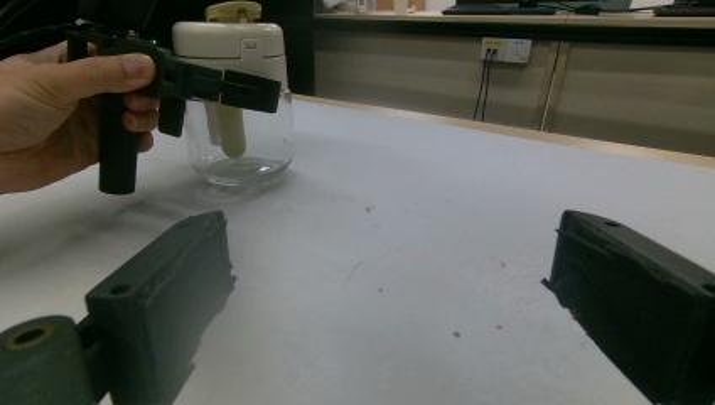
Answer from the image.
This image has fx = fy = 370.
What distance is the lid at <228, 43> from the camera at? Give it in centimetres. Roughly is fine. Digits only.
24
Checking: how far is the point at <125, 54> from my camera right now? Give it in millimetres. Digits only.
207
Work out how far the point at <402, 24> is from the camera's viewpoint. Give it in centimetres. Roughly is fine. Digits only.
147
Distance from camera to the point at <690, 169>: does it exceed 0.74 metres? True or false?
False
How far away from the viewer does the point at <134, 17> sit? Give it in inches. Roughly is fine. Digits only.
9
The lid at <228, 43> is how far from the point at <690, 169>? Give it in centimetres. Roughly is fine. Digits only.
41
